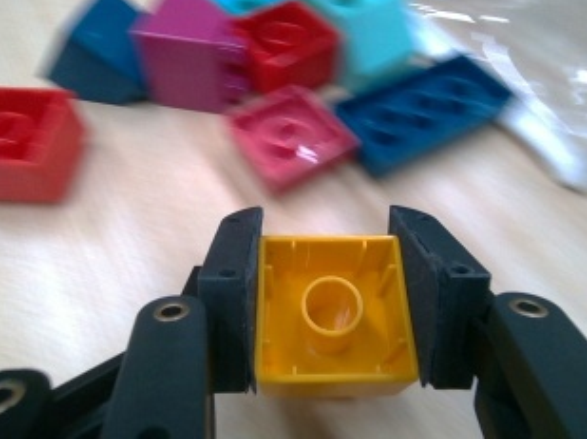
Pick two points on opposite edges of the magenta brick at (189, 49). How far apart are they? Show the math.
Actual span: about 3.4 cm
Edge pixels: (142, 64), (233, 36)
Span in the image = sqrt((233 - 142)^2 + (64 - 36)^2) = 95 px
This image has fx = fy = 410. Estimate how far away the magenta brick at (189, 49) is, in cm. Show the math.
Distance = focal length * actual span / span in the image = 410 * 3.4 / 95 = 14.7 cm
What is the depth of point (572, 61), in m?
0.182
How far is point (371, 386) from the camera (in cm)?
7.6
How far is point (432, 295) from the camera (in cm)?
7.3
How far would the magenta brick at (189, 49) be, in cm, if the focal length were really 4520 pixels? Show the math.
Distance = focal length * actual span / span in the image = 4520 * 3.4 / 95 = 161.8 cm
